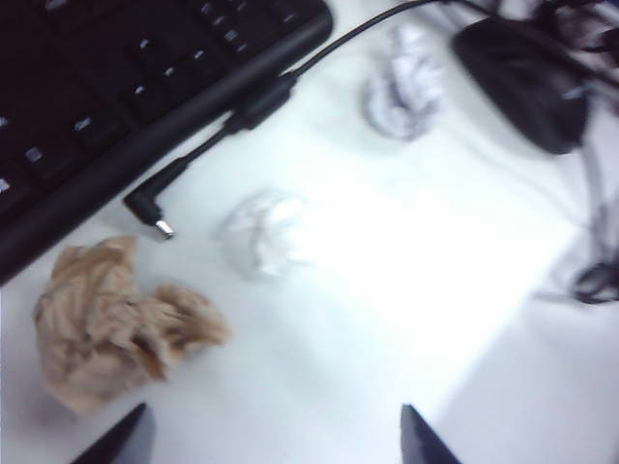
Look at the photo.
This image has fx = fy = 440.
**Are the camera and the spot at (x=272, y=130) separated by more than 100 millimeters?**
Yes

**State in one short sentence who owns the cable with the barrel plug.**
I can't tell from the photo who owns the cable.

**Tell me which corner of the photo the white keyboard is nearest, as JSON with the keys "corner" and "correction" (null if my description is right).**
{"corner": "top left", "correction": "The keyboard is black, not white."}

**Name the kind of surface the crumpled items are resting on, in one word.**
Table

